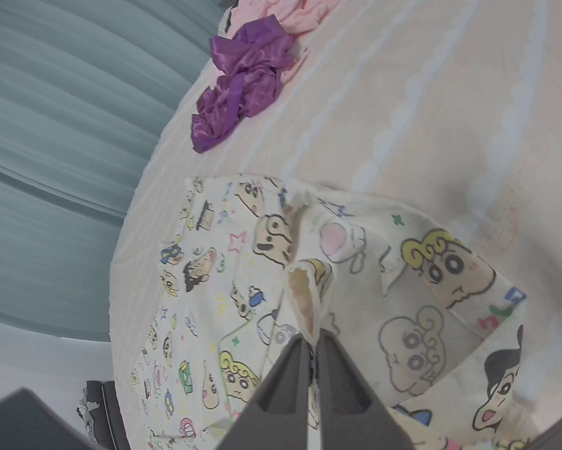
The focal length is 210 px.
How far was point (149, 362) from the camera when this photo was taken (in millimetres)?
330

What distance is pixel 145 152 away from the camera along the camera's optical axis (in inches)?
49.12

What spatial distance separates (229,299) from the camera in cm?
19.9

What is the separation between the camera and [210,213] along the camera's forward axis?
268 mm

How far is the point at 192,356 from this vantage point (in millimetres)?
222

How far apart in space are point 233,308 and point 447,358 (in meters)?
0.176

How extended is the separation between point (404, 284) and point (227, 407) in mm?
197

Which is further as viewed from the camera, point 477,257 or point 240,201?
point 240,201

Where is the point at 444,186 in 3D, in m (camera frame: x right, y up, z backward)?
(0.097, 0.024, -0.101)

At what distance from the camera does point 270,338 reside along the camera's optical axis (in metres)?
0.154

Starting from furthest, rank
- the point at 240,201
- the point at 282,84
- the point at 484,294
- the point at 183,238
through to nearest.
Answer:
the point at 183,238 → the point at 282,84 → the point at 240,201 → the point at 484,294

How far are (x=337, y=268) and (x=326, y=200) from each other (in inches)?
1.74

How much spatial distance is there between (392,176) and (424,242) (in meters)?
0.057

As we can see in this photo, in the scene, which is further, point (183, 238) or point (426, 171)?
point (183, 238)

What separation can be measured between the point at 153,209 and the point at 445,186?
0.665 m

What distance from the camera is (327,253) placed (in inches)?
5.41

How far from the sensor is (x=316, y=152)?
18.1cm

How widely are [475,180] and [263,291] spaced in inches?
6.73

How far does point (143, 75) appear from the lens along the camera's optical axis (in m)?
0.994

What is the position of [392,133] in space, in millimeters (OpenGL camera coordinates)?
(81, 69, -134)

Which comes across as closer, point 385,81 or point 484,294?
point 484,294

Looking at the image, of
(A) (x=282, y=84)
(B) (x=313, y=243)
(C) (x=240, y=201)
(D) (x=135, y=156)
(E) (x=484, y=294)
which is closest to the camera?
(E) (x=484, y=294)

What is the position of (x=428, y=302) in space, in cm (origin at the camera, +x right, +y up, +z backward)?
(7.8, -4.2, -9.2)
